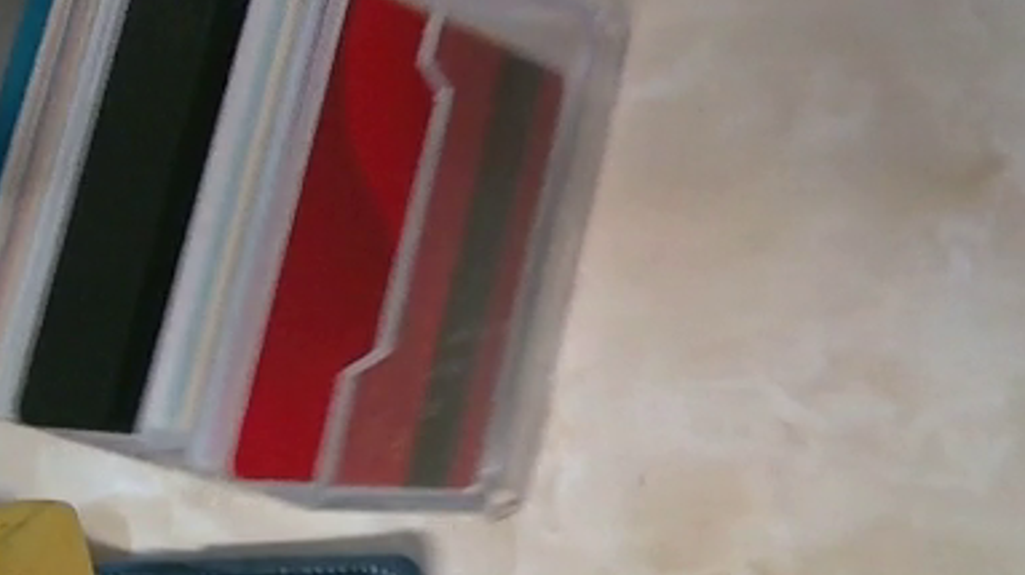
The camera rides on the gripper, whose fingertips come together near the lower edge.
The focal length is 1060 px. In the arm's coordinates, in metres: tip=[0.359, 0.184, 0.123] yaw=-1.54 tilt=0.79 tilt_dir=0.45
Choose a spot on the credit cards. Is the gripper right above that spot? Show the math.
Credit cards: at (346, 252)
Where the gripper would land: (790, 486)
Error right in the image ≈ -0.064 m
Error up in the image ≈ 0.040 m
Image right, in the arm's axes = (cos(yaw), sin(yaw)) = (cos(-1.54), sin(-1.54)) = (0.031, -1.000)
Image up, in the arm's axes = (-sin(yaw), cos(yaw)) = (1.000, 0.031)
Move = error right × image right + error up × image up = -0.064 × (0.031, -1.000) + 0.040 × (1.000, 0.031) = (0.038, 0.065) m
New position = tip + move = (0.359, 0.184) + (0.038, 0.065) = (0.397, 0.249) m
Distance to move = √(0.038² + 0.065²) = 0.075 m
Lined up (within 0.02 m)? 0.075 ≥ 0.02, so no
